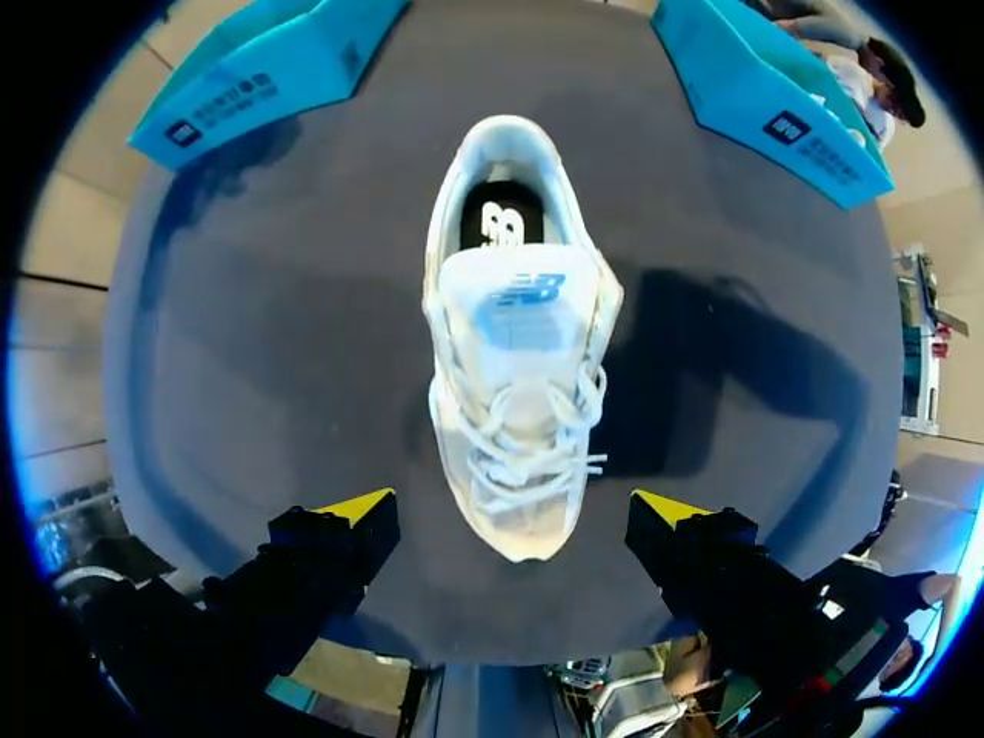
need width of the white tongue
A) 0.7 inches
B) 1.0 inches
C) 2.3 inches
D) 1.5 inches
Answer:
C
